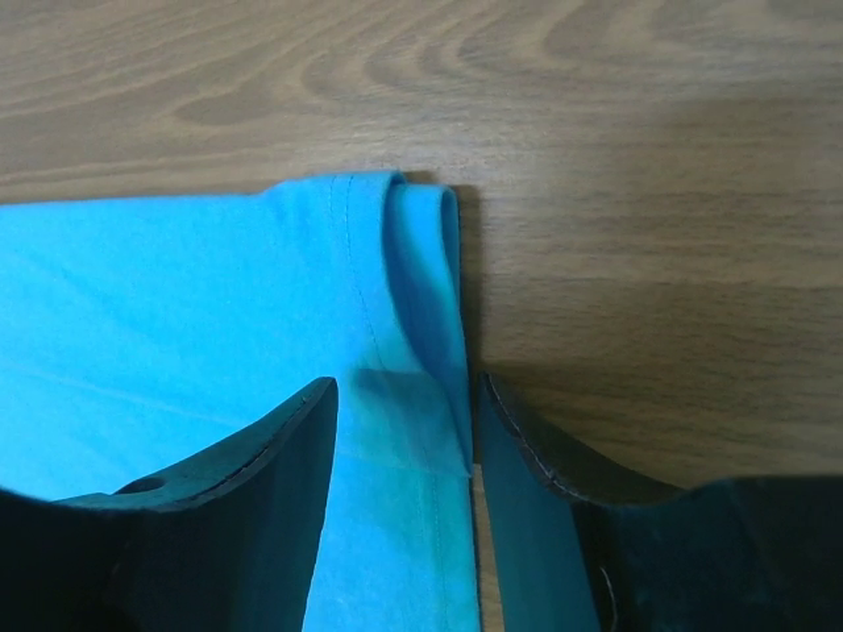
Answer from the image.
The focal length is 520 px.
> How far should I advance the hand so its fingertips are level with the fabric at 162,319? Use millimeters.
50 millimeters more.
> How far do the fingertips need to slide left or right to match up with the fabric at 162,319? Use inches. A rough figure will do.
Estimate: 4 inches left.
